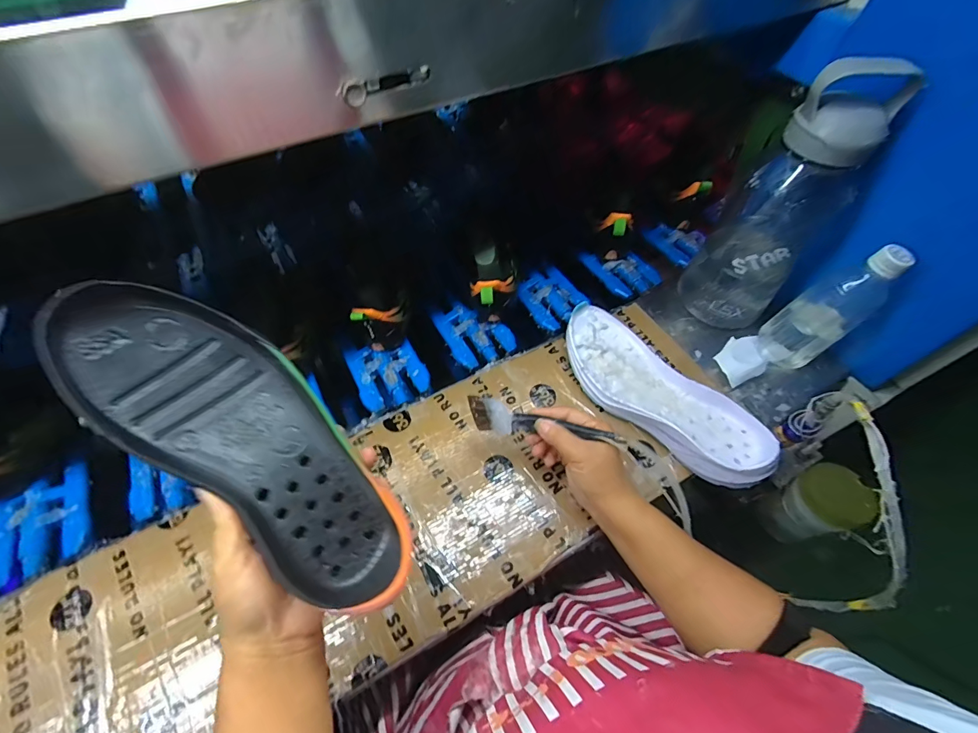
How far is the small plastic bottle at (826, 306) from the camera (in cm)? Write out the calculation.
Edge pixels: (765, 358), (908, 251)
Physical size ≈ 21.7 cm
Size in pixels = √((908 - 765)² + (358 - 251)²) = 179 px
Focal length ≈ 420 px
Depth = focal length · physical size / size in pixels = 420 · 21.7 / 179 = 50.9 cm
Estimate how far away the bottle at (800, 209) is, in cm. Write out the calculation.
Edge pixels: (894, 58), (709, 325)
Physical size ≈ 38.9 cm
Size in pixels = √((894 - 709)² + (325 - 58)²) = 325 px
Depth = focal length · physical size / size in pixels = 420 · 38.9 / 325 = 50.3 cm
